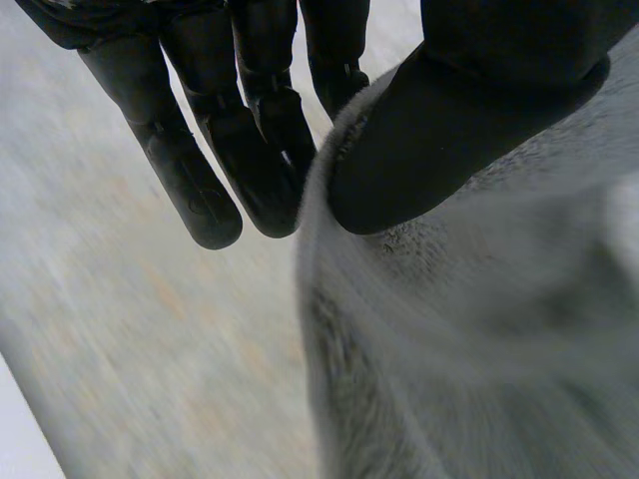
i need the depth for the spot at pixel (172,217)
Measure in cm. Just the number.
59.0
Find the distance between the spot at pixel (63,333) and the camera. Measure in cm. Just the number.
54.3
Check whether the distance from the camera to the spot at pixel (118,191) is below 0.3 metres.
No.
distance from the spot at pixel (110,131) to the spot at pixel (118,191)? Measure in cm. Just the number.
11.4
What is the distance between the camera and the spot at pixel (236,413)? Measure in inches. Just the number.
19.9
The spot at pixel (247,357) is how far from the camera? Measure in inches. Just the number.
20.8
